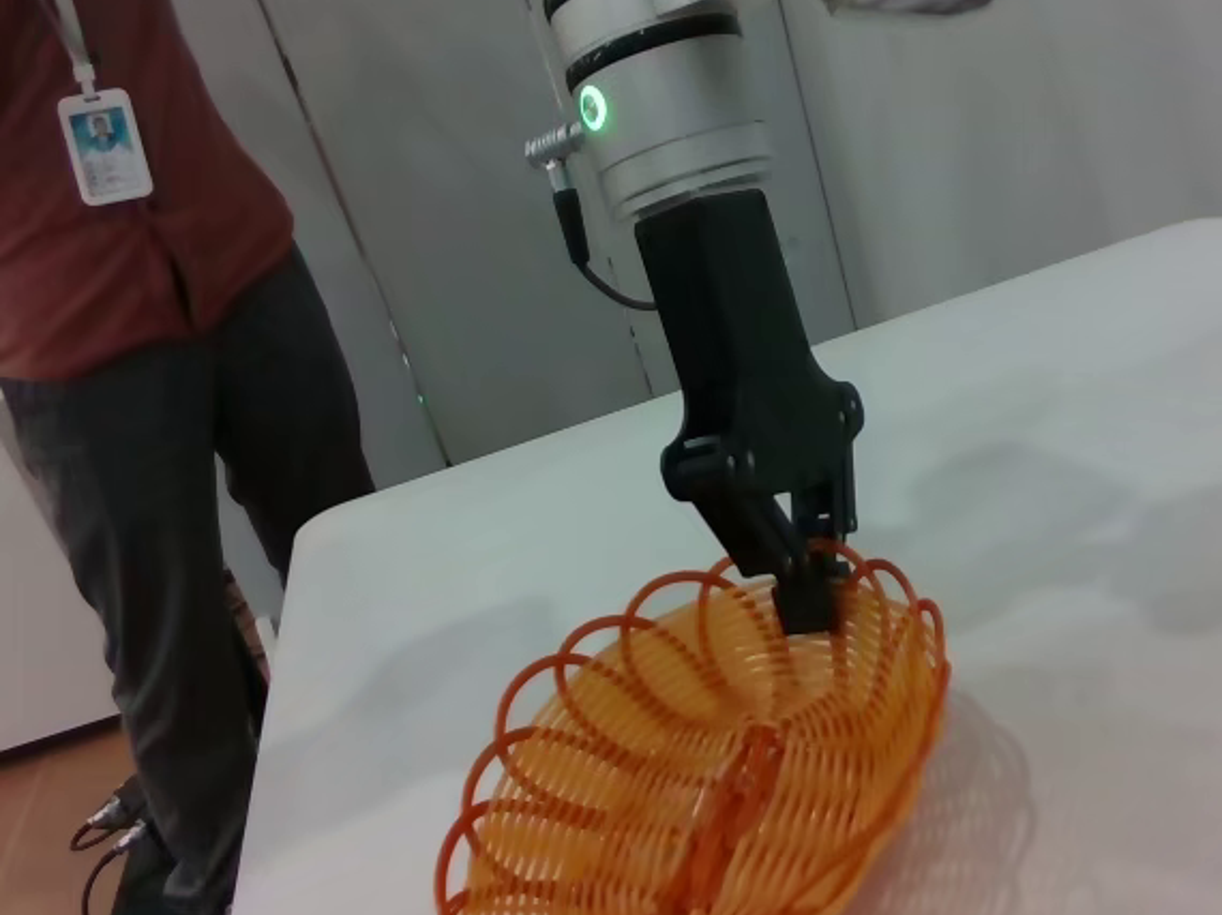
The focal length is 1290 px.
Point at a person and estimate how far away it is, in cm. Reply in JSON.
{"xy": [127, 393], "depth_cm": 114.8}
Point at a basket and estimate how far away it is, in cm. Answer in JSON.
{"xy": [710, 821], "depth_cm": 38.0}
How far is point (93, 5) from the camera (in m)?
1.028
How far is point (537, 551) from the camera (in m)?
0.623
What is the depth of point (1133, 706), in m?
0.419
